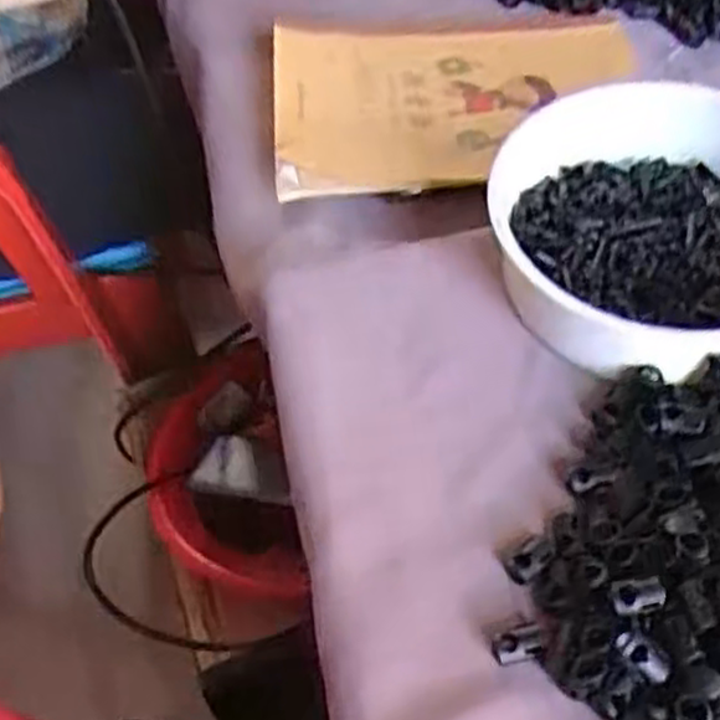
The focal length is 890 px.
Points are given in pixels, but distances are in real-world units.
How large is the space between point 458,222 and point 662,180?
0.10 m

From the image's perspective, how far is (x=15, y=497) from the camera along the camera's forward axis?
1.17 meters

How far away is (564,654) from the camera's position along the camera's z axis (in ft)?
0.98

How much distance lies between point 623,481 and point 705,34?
13.75 inches

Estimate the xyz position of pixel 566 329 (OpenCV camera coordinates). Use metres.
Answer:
(0.091, -0.012, 0.387)

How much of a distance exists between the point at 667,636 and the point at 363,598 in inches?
4.72

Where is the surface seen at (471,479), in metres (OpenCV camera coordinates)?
(0.047, 0.051, 0.370)

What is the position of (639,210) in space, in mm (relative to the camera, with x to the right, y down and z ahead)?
(137, -71, 438)

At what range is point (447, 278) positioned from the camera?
1.478 ft

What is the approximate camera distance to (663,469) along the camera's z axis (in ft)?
1.14

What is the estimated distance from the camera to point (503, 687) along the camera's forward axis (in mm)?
304

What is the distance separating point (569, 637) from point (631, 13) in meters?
0.43

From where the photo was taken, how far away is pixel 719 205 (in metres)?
0.44

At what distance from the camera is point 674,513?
1.062ft

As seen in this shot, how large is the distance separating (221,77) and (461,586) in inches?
16.38

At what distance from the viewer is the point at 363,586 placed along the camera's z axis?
348 millimetres

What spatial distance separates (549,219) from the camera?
433 millimetres
